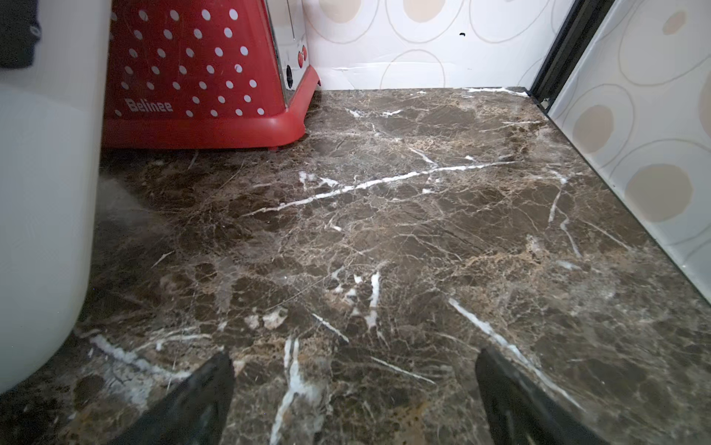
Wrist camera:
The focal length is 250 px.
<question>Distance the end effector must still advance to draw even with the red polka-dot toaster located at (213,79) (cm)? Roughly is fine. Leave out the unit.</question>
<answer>19</answer>
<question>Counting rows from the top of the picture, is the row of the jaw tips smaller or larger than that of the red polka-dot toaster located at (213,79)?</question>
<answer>Larger</answer>
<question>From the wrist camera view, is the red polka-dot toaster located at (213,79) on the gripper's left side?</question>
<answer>Yes</answer>
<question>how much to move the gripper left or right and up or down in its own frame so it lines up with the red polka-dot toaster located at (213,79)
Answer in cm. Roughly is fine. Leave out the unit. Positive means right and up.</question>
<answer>-13, 9</answer>
